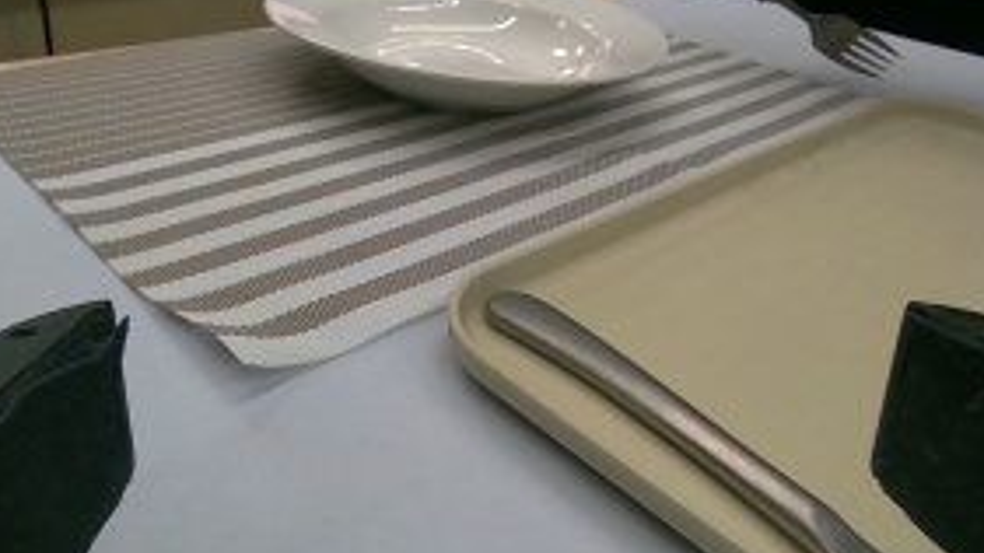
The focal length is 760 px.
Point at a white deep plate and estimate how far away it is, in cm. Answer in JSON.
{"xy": [467, 40], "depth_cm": 46.2}
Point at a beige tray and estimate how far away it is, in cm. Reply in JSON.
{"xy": [747, 281], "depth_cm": 26.6}
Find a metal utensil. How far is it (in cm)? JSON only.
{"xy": [845, 43], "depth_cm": 46.0}
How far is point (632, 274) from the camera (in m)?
0.26
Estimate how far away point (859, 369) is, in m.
0.23
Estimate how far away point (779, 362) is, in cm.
22.9
